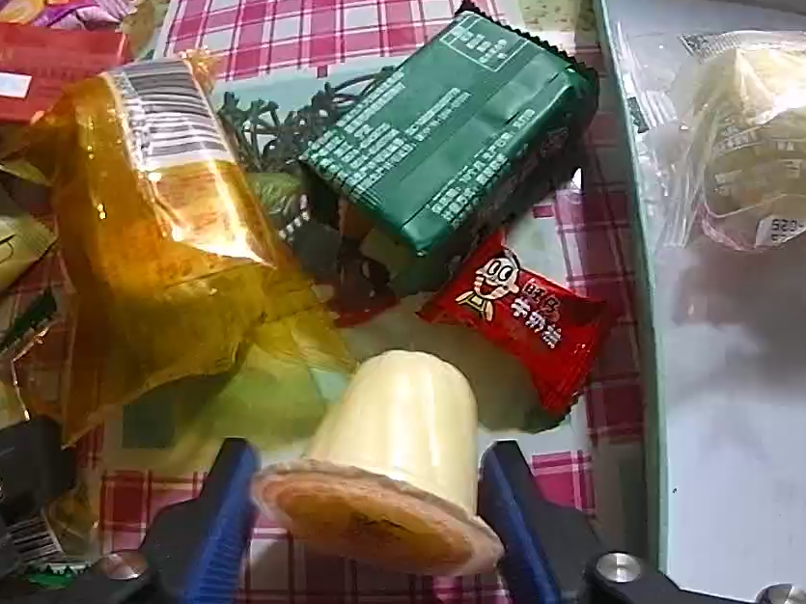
(1) If this photo were turned upside down, which would then appear lower in it: the green packet located at 448,146 or the red candy located at 544,324?
Solution: the green packet
(2) When the red candy located at 544,324 is dragged toward the photo's centre, which side of it trails, right or left?
Solution: right
